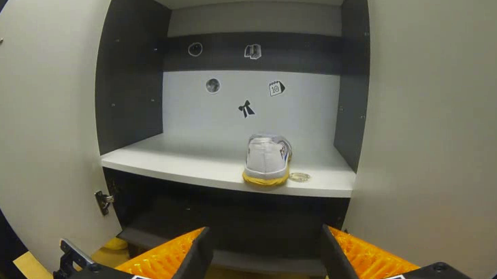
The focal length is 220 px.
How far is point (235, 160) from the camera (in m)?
0.413
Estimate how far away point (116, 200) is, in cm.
37.9
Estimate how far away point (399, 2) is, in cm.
15.2
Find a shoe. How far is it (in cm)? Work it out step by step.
Position in the image: (267, 162)
Edges: (246, 157), (288, 163)
Size in the image = sqrt((288 - 246)^2 + (163 - 157)^2) = 42 px
True size: about 6.1 cm
Distance = focal length * true size / size in the image = 220 * 6.1 / 42 = 32.0 cm
